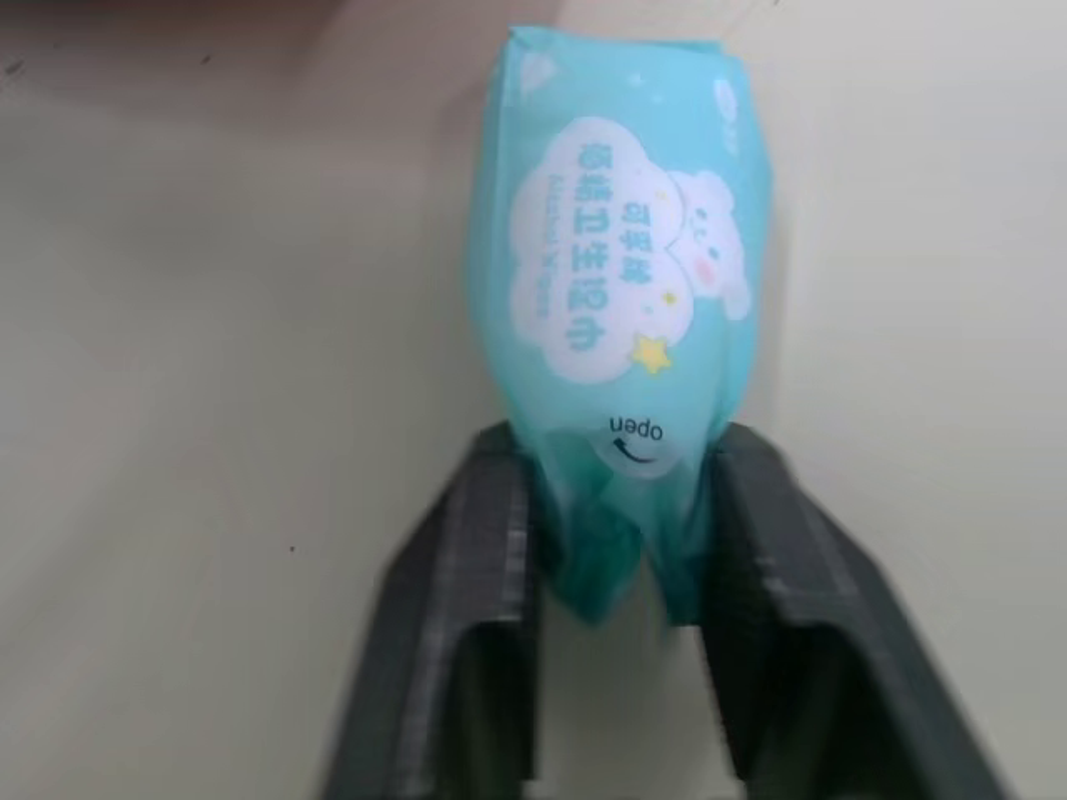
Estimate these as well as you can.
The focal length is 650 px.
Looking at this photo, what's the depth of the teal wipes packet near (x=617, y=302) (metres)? ~0.081 metres
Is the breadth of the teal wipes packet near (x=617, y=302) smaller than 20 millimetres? No
